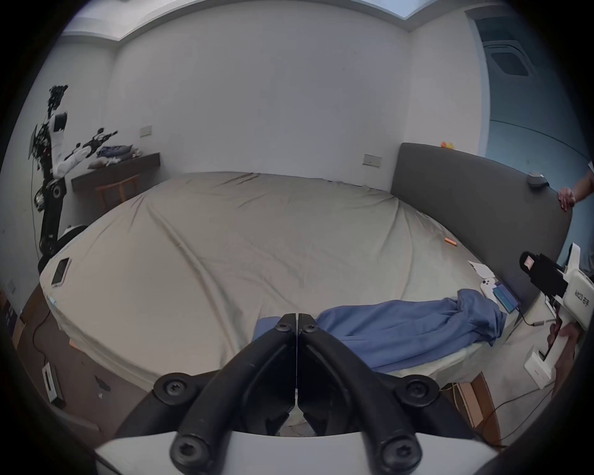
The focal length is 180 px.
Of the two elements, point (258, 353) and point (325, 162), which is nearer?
point (258, 353)

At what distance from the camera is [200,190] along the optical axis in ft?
3.008

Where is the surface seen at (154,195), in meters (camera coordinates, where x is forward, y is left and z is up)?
(0.821, 0.870, 0.261)

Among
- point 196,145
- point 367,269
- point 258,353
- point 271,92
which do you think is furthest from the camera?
point 196,145

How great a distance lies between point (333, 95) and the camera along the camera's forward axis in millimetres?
1101

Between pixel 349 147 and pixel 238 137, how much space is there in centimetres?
93.2

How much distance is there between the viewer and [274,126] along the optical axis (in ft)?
4.031

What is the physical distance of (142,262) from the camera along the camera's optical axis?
36.9 centimetres

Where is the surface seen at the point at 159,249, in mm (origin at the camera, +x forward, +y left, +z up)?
(428, 420, -34)

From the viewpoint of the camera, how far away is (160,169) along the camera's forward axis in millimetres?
1300

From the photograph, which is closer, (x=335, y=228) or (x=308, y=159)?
(x=335, y=228)

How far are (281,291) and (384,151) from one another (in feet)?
5.104

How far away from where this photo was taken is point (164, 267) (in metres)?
0.375

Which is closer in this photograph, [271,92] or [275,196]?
[275,196]

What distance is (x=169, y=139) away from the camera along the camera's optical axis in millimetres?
1165

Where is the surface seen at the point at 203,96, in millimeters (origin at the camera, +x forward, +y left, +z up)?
(1015, 789, 1191)

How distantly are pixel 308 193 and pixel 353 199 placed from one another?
282 millimetres

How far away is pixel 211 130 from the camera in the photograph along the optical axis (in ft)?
3.903

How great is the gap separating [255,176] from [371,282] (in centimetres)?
118.4

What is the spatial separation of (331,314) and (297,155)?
1351 mm

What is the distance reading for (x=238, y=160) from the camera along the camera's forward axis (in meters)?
1.351

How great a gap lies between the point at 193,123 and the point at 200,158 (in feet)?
1.093

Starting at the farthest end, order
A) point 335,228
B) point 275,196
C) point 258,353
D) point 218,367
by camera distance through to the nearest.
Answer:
point 275,196 → point 335,228 → point 218,367 → point 258,353
